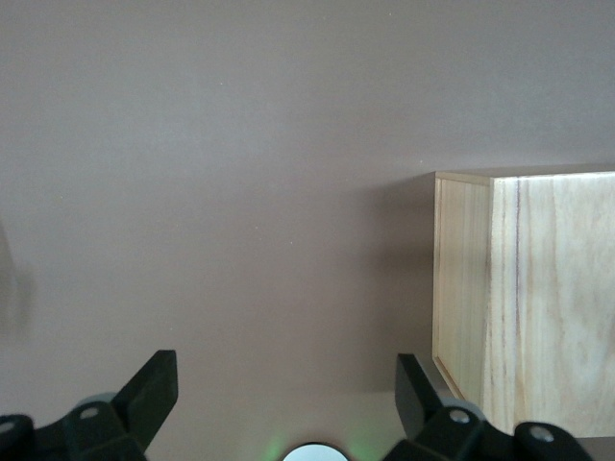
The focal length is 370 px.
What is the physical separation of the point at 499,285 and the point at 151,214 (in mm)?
551

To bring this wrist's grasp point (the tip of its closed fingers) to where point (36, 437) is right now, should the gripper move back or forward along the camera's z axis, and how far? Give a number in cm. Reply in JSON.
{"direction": "back", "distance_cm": 6.1}

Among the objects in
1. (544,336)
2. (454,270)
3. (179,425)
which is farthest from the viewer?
(179,425)

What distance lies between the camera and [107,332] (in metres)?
0.691

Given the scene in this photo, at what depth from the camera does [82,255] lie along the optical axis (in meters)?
0.664

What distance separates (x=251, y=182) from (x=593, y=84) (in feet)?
1.897

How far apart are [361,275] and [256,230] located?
7.97 inches

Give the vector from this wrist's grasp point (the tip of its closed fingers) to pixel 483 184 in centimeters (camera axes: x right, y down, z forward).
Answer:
(21.8, -12.2, 28.1)

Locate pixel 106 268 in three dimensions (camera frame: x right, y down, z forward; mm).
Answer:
(-368, 61, 667)

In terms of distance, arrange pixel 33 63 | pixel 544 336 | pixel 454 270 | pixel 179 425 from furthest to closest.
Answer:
pixel 179 425 > pixel 33 63 > pixel 454 270 > pixel 544 336

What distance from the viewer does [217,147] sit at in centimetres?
62.3

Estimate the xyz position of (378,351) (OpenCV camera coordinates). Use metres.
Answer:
(0.125, 0.218, 0.689)

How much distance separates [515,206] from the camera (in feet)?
1.385

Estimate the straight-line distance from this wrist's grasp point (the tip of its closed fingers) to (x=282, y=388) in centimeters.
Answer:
59.1

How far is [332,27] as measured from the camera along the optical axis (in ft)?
1.917

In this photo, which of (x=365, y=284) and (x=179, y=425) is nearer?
(x=365, y=284)

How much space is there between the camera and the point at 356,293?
66.8 centimetres

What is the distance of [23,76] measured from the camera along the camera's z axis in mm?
608

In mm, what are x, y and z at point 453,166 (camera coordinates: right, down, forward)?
(239, -114, 623)

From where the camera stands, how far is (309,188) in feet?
2.081

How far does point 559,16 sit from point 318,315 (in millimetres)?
622

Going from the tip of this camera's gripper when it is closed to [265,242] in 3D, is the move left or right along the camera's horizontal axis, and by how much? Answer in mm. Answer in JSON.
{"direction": "left", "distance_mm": 68}

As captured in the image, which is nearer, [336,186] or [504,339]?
[504,339]

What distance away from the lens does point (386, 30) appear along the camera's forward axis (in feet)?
1.915

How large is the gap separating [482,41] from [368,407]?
0.671 metres

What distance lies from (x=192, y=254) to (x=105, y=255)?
0.522 ft

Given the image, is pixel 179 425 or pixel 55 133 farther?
pixel 179 425
